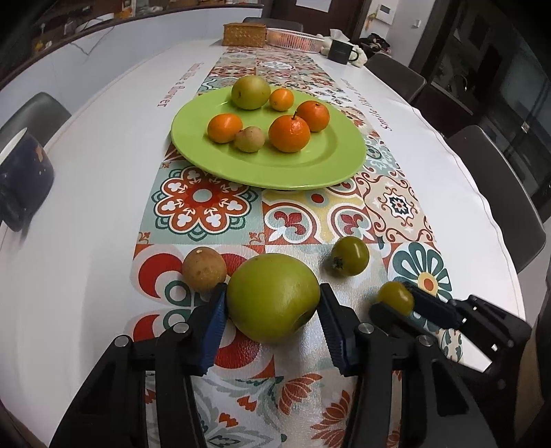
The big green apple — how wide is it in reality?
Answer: Looks like 4.7 centimeters.
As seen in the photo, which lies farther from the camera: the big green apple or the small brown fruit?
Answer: the small brown fruit
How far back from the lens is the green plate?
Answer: Estimated at 17.9 centimeters.
